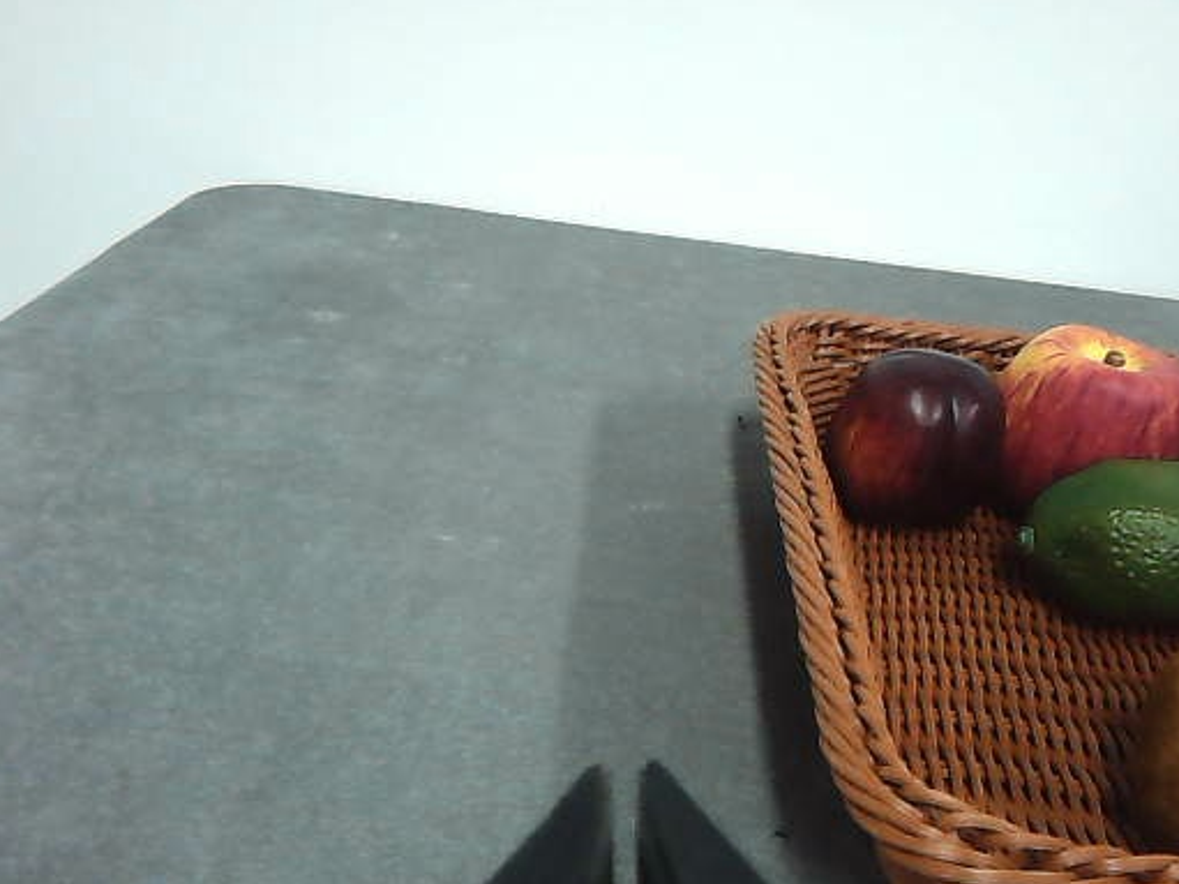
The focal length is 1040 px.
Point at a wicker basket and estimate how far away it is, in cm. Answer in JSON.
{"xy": [979, 855], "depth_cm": 19.5}
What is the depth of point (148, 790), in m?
0.26
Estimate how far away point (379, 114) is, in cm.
66.7
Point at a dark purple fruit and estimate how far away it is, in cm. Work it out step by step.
Position in the image: (914, 432)
Opposite edges: (914, 349), (914, 525)
Size in the image = 525 - 349 = 176 px
Real size ≈ 6.3 cm
Depth = focal length * real size / size in the image = 1040 * 6.3 / 176 = 37.2 cm
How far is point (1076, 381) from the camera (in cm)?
36.8
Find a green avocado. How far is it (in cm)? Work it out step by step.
Position in the image: (1152, 538)
Opposite edges: (1149, 460), (1149, 624)
Size in the image = 624 - 460 = 164 px
Real size ≈ 5.3 cm
Depth = focal length * real size / size in the image = 1040 * 5.3 / 164 = 33.6 cm
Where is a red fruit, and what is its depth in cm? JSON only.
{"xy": [1094, 405], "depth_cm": 36.3}
